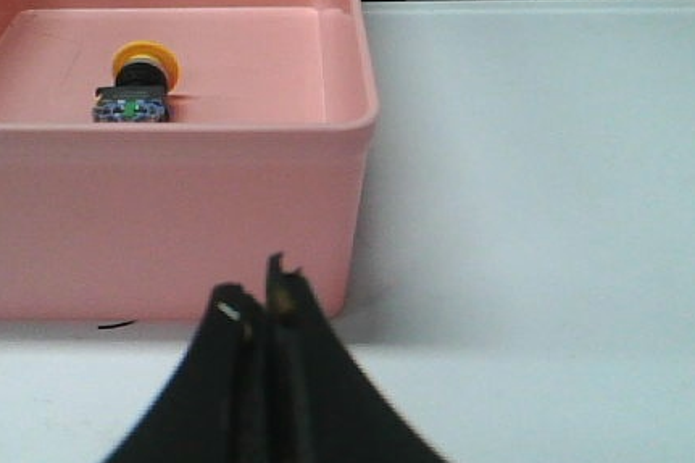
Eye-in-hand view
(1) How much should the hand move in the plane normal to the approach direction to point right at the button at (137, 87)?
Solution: Left by 64 millimeters; down by 58 millimeters.
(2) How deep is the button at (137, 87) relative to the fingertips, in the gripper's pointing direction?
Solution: 302 millimeters.
